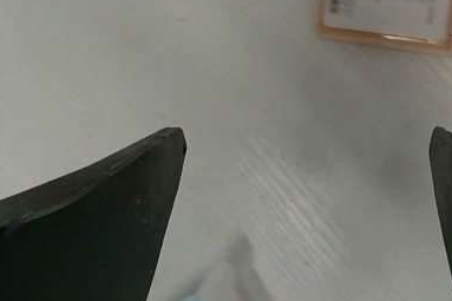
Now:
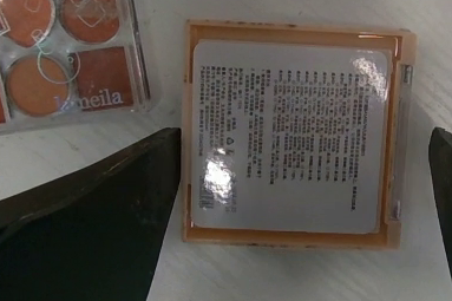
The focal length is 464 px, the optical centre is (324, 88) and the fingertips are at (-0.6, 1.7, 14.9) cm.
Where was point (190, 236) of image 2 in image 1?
[321, 32]
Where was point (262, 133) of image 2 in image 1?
out of view
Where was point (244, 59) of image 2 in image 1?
out of view
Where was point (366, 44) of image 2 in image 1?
out of view
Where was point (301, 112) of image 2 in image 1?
out of view
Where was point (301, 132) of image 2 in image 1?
out of view
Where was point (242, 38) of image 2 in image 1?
out of view
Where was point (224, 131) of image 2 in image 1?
out of view
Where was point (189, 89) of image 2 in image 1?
out of view
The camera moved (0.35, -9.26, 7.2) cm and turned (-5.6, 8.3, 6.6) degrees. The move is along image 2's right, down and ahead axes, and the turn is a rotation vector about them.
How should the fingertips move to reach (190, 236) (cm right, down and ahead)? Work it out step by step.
In image 1: (321, 32)
Lens distortion: small
Without the rotation = (321, 32) rotated by (5.6, -8.3, -6.6) degrees = (243, -11)
Shift in y = -11 - 236 = -247 px
Pixels from centre = -11 - 88 = -99 px
Depth = (focal length · move down - pixels from centre · move ahead) / shift = (464 · (-9.26) - (-99) · 7.2) / (-247) = (-4296.64 - (-712.8)) / (-247) = -3583.84 / (-247) = 14.5 cm
Right of the camera = (x - centre x) · depth / focal length = (190 - 324) · 14.5 / 464 = -4.2 cm
Down from the camera = (y - centre y) · depth / focal length = (236 - 88) · 14.5 / 464 = 4.6 cm
From the fingertips = (right, down, depth) - fingertips = (-4.2, 4.6, 14.5) - (-0.6, 1.7, 14.9) = (-3.6, 2.9, -0.4) cm
Would the fingertips close on that exact spot? maybe
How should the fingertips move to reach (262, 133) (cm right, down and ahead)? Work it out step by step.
In image 1: out of view, so can't triangulate
Estimated depth ≈ 14.0 cm
Right of the camera = (x - centre x) · depth / focal length = (262 - 324) · 14.0 / 464 = -1.9 cm
Down from the camera = (y - centre y) · depth / focal length = (133 - 88) · 14.0 / 464 = 1.4 cm
From the fingertips = (right, down, depth) - fingertips = (-1.9, 1.4, 14.0) - (-0.6, 1.7, 14.9) = (-1.3, -0.3, -0.9) cm
Would the fingertips close on that exact spot? yes
